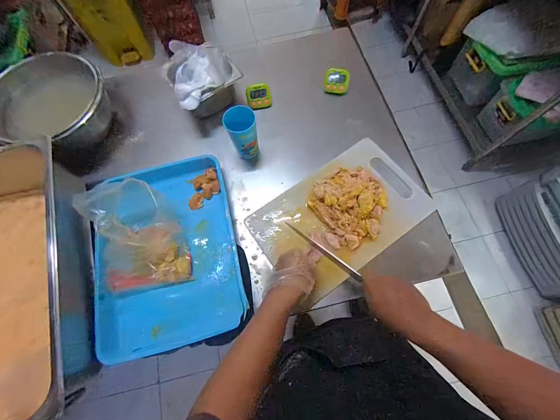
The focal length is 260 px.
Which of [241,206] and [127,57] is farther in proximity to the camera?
[127,57]

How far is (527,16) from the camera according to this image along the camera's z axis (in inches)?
40.84

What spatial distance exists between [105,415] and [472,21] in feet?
6.510

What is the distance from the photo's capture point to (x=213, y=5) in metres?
1.859

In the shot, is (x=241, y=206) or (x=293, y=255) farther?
(x=241, y=206)

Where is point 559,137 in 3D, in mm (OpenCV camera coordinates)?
(1182, -306, 1086)

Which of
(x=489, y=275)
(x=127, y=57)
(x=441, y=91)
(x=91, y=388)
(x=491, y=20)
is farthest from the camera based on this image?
(x=127, y=57)

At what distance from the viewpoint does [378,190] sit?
60.0 centimetres

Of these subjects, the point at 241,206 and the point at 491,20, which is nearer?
the point at 241,206

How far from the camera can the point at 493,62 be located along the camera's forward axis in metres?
1.207

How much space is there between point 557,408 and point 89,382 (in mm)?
720

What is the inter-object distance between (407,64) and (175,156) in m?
1.716

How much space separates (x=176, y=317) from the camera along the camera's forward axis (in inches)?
21.29

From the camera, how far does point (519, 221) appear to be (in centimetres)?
124.3

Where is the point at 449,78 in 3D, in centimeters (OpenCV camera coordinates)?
(96.7, -75.2, 146.9)

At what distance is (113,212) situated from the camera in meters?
0.538

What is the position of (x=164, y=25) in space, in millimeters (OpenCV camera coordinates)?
(-736, -1178, 1645)

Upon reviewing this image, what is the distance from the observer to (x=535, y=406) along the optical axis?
289 mm

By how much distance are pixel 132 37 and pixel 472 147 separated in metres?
2.162

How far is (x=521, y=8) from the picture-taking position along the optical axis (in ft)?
3.443

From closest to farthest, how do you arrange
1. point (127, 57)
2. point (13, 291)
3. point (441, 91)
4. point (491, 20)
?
point (13, 291), point (491, 20), point (441, 91), point (127, 57)

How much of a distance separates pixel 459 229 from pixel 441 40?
108.2cm

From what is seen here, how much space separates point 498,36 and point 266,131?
3.999 feet
